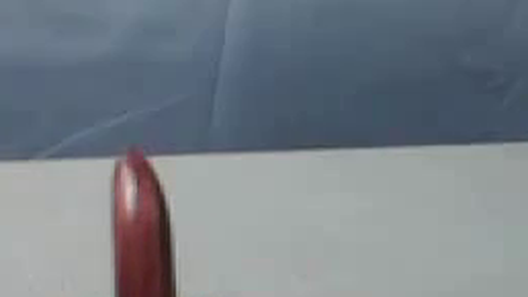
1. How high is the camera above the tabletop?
around 0.272 m
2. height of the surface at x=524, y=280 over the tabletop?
around 0.000 m
